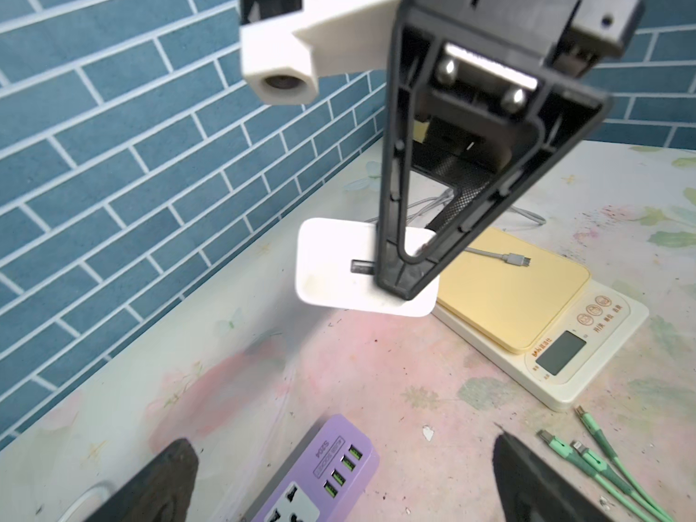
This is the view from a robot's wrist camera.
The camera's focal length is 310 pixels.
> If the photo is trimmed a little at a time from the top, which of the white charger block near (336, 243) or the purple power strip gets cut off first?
the white charger block
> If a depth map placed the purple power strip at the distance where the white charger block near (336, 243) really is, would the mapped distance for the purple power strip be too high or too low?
too low
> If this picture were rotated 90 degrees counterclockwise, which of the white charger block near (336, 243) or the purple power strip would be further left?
the white charger block
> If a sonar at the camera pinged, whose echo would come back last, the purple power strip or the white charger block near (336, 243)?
the purple power strip
